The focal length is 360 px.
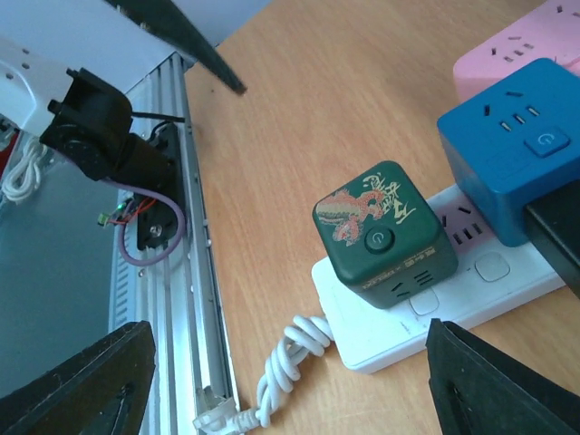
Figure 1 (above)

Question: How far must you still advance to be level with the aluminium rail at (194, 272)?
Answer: 231 mm.

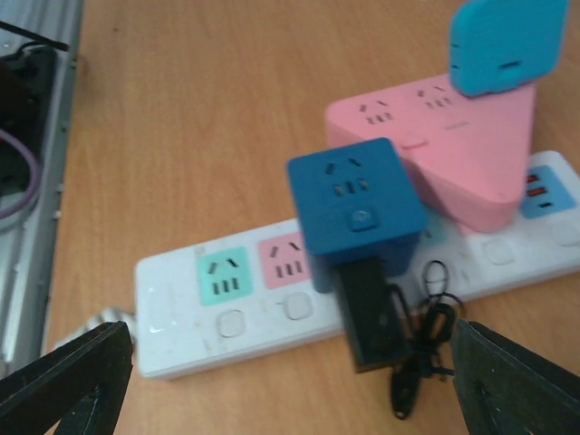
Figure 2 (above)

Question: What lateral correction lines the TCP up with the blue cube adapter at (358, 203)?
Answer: Right by 33 mm.

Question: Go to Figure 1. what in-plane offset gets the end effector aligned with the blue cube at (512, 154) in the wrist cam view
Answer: Right by 99 mm; up by 28 mm.

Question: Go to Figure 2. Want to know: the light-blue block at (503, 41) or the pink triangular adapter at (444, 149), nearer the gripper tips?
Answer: The pink triangular adapter.

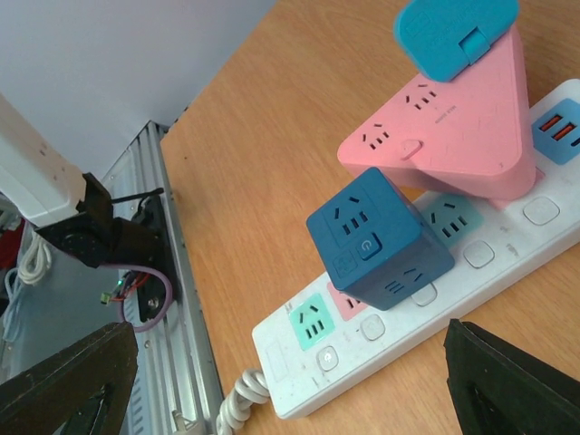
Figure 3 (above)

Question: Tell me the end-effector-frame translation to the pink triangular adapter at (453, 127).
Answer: Right by 104 mm; up by 24 mm; forward by 157 mm.

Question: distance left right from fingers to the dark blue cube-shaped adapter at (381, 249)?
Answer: Right by 49 mm.

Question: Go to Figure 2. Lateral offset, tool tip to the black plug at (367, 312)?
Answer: Right by 36 mm.

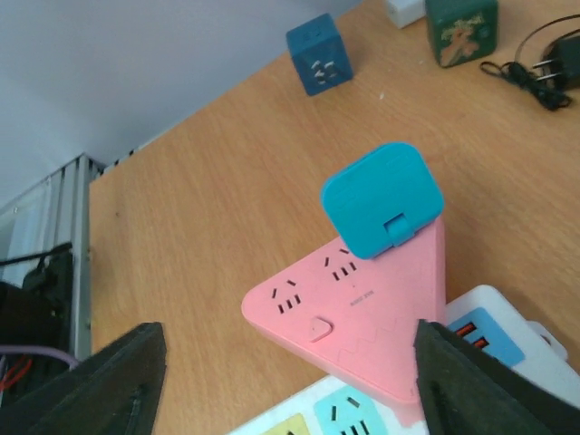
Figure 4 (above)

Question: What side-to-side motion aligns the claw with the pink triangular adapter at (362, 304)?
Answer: Right by 43 mm.

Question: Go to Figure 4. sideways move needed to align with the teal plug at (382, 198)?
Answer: Right by 54 mm.

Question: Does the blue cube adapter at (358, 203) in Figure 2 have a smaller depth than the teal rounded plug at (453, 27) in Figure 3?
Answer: Yes.

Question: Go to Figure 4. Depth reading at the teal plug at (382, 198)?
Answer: 209 mm.

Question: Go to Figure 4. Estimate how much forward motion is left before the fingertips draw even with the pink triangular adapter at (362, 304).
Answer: 95 mm.

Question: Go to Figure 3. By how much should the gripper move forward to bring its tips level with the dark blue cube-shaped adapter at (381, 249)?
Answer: 95 mm.

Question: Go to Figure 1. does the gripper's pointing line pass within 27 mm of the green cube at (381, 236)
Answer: No.

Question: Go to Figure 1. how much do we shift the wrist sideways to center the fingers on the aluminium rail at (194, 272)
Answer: Left by 98 mm.

